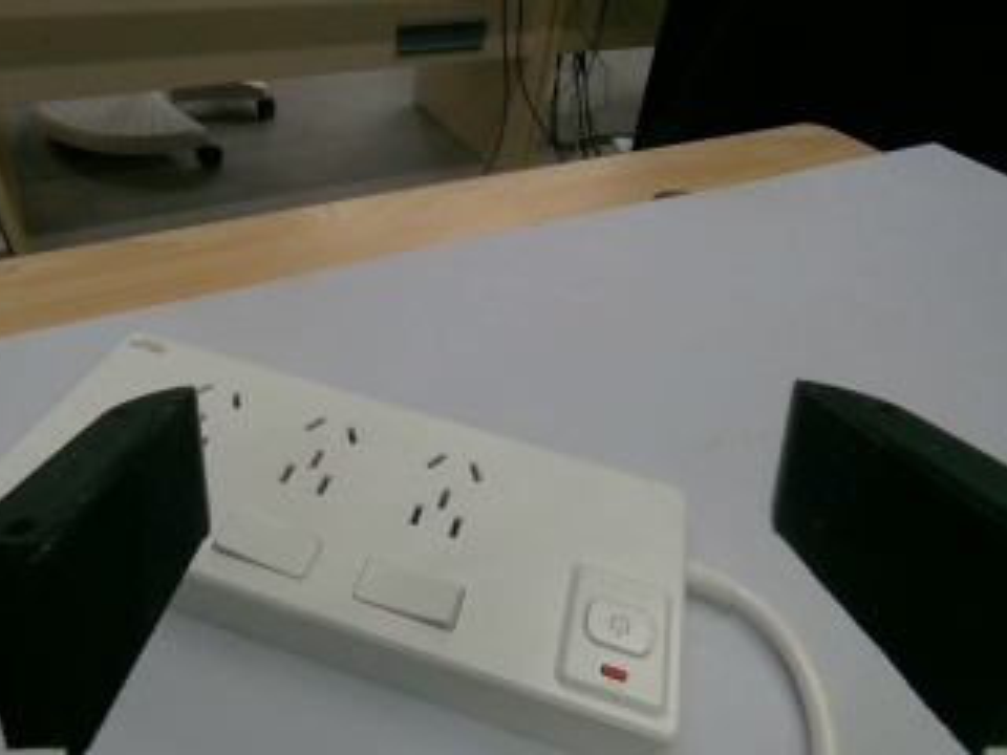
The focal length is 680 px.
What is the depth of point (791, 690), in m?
0.204
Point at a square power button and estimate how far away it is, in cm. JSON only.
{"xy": [618, 624], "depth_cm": 18.8}
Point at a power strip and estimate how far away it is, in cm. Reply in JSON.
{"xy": [379, 533], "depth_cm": 20.6}
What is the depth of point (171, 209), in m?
1.601
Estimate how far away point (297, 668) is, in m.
0.198
